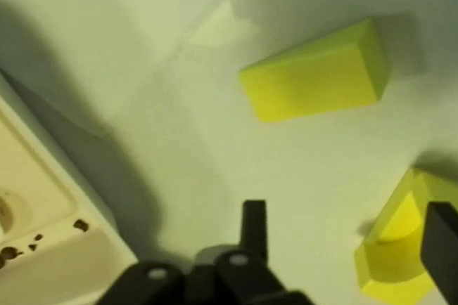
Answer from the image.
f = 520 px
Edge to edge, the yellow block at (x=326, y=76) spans 30 millimetres.
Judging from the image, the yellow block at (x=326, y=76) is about 61 millimetres long.
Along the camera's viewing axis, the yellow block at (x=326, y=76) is 217 millimetres out.
